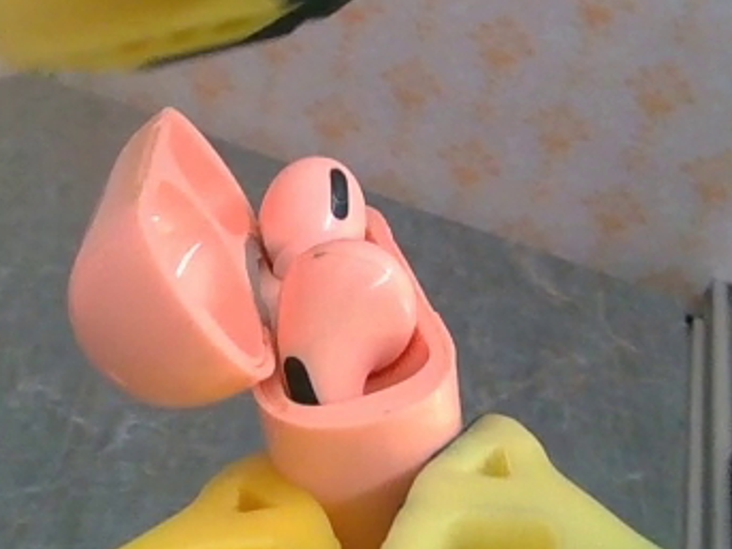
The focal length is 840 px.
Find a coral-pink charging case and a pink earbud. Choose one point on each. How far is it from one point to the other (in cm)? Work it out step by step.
Coral-pink charging case: pixel (163, 297), depth ~ 7.3 cm
Pink earbud: pixel (348, 297), depth ~ 8.4 cm
Gap in the image plane ~ 1.6 cm
Depth gap = 8.4 - 7.3 = 1.1 cm
Straight-line distance = sqrt(gap in the image plane**2 + depth gap**2) = sqrt(1.6**2 + 1.1**2) = 1.9 cm
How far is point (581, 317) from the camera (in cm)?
68.3
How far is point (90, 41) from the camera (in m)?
0.172
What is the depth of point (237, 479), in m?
0.082
